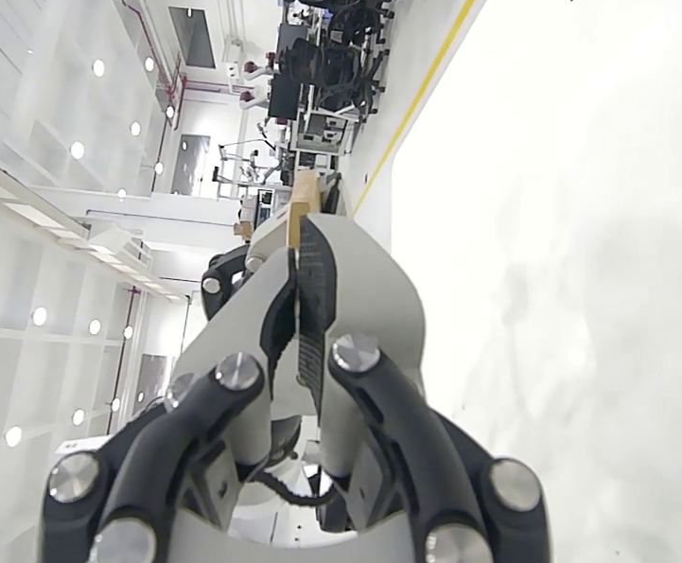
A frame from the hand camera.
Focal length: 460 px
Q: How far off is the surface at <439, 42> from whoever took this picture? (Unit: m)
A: 2.826 meters
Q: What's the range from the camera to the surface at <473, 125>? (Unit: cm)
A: 39.9 centimeters
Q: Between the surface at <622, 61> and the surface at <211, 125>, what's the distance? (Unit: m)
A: 7.609 meters
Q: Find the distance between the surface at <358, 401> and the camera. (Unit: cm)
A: 8.8 centimeters
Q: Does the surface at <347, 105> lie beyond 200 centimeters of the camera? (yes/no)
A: Yes
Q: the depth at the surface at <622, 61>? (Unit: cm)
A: 23.0 centimeters
